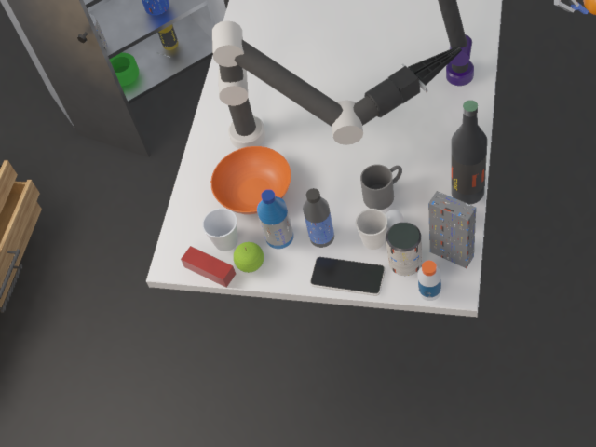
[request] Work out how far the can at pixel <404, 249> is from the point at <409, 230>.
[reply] 0.05 m
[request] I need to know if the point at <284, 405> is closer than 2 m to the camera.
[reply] no
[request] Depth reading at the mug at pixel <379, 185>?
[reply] 2.15 m
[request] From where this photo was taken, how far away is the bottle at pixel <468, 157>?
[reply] 1.95 m
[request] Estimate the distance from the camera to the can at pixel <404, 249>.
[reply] 1.92 m
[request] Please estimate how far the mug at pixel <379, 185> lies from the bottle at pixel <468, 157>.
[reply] 0.27 m
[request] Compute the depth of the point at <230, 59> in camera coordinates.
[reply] 2.01 m
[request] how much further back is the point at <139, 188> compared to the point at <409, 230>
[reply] 1.07 m
